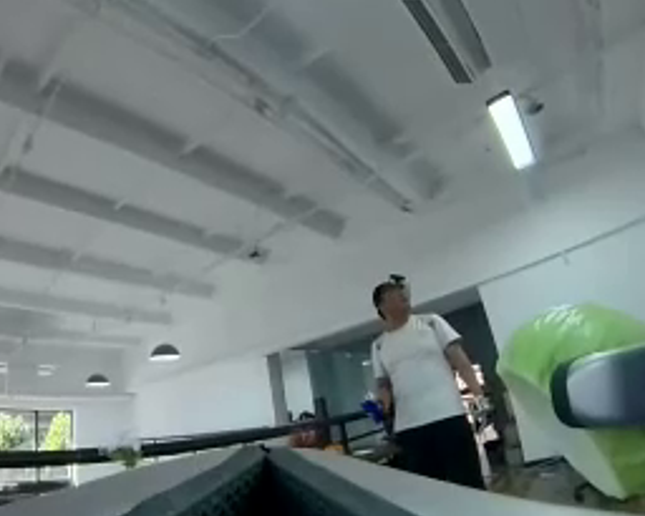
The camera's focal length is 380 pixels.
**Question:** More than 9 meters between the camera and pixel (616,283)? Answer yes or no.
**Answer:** No

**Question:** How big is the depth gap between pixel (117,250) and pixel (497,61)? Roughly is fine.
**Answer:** Around 3.0 meters

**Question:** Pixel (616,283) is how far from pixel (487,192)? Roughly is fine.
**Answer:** Around 1.8 meters

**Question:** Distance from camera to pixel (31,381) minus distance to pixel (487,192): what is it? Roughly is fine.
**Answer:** Around 1.2 meters

